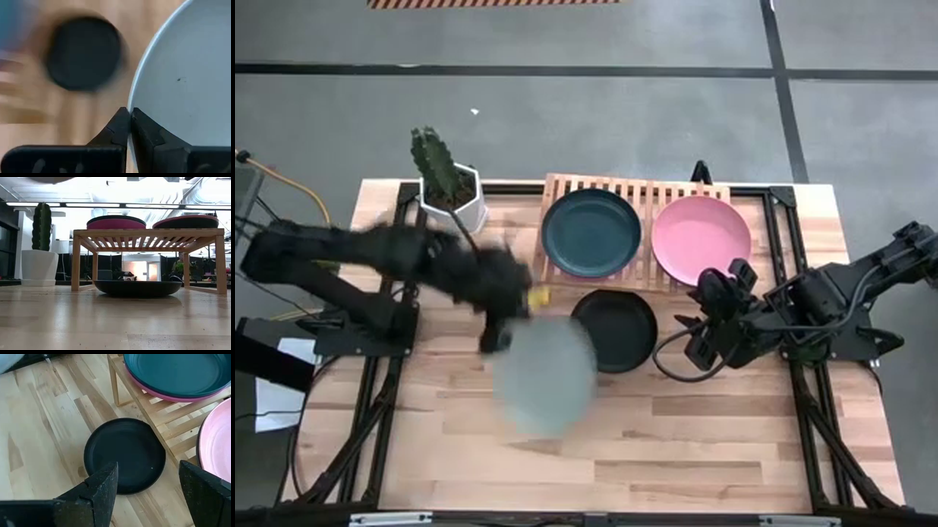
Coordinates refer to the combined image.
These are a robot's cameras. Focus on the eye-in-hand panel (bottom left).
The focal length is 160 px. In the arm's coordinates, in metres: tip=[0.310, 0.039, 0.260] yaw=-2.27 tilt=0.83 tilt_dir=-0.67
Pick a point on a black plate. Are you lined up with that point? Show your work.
Black plate: pixel (124, 454)
Where the gripper would land, going straight down: (141, 503)
Error right in the image ≈ -0.044 m
Error up in the image ≈ 0.116 m
Image right, in the arm's axes = (cos(yaw), sin(yaw)) = (cos(-2.27), sin(-2.27)) = (-0.644, -0.765)
Image up, in the arm's axes = (-sin(yaw), cos(yaw)) = (0.765, -0.644)
Move = error right × image right + error up × image up = -0.044 × (-0.644, -0.765) + 0.116 × (0.765, -0.644) = (0.117, -0.041) m
New position = tip + move = (0.310, 0.039) + (0.117, -0.041) = (0.427, -0.002) m
Length of the move = √(0.117² + (-0.041)²) = 0.124 m
Lined up (within 0.02 m)? 0.124 ≥ 0.02, so no
